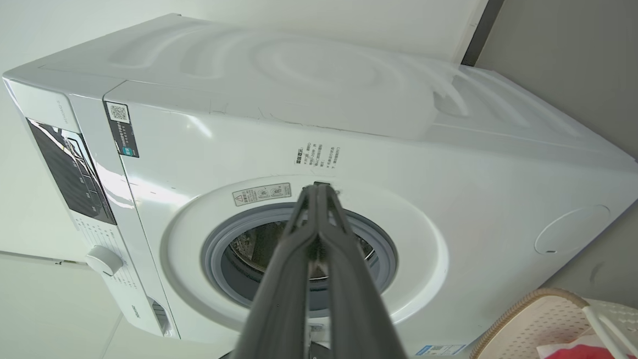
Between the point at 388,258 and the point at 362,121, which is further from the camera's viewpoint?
the point at 388,258

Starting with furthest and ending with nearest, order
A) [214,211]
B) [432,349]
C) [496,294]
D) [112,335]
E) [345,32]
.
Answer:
[112,335] → [345,32] → [432,349] → [496,294] → [214,211]

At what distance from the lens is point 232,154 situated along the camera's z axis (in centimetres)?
30.6

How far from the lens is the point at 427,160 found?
31.8 centimetres

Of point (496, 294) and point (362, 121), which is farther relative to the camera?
point (496, 294)

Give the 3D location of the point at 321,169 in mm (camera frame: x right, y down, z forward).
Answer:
(2, -12, 321)

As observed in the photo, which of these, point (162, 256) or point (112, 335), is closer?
point (162, 256)

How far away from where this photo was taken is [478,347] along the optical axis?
0.481 m

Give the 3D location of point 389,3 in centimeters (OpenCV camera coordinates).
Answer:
(18.9, -47.6, 72.4)

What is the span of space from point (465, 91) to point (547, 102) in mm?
218

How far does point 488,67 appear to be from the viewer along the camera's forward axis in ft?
2.531

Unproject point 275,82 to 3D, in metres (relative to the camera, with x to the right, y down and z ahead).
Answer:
(-0.061, -0.135, 0.375)

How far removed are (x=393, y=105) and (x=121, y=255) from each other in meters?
0.488

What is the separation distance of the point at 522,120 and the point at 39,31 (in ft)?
3.993

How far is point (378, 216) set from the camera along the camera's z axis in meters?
0.403

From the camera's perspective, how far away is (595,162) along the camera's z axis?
0.349m

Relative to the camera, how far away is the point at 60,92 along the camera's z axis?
26.4 cm

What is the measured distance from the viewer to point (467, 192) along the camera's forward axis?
35.1cm

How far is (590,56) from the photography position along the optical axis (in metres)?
0.487

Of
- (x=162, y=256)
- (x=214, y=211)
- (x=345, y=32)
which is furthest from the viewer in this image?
(x=345, y=32)

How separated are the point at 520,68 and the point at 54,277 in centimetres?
193.6

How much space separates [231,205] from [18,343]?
1.276 metres

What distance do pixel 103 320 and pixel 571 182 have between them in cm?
151.7
